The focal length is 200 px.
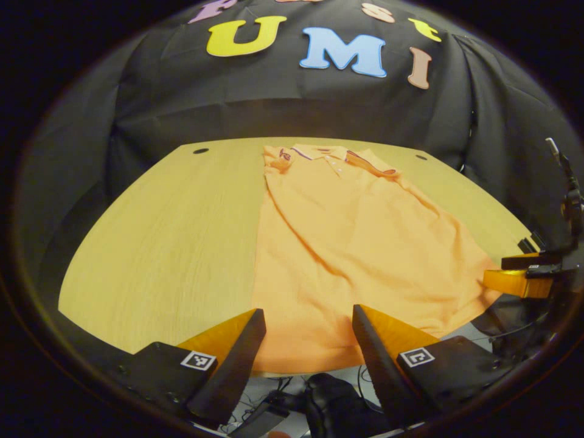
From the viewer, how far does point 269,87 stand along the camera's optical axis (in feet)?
1.99

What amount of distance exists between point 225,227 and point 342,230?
0.17 m

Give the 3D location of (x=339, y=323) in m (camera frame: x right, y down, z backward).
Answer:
(0.043, 0.113, -0.155)

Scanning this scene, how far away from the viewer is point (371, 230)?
0.896 ft

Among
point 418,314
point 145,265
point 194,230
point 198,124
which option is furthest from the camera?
point 198,124

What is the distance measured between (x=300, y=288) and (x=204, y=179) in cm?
36.2

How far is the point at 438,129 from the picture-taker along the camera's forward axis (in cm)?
69.9

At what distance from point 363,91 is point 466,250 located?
2.565 feet

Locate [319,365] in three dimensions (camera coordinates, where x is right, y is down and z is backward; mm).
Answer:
(20, 141, -119)

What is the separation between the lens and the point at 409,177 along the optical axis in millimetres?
465

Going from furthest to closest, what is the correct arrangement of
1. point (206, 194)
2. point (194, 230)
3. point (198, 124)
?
point (198, 124) → point (206, 194) → point (194, 230)

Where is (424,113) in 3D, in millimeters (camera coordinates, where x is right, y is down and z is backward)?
(638, -605, -656)

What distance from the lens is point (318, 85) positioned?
60.2 cm

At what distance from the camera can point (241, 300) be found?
0.594 ft

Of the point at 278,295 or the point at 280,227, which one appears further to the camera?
the point at 280,227

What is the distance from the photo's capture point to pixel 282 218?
29.6 centimetres

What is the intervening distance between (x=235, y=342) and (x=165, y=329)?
12.3cm

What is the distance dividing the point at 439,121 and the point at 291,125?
0.77 meters

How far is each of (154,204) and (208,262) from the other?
0.748 feet

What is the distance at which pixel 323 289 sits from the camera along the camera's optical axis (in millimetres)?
192

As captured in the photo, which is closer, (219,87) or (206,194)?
(206,194)

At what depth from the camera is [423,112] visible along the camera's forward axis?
651mm

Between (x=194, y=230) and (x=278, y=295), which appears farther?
(x=194, y=230)
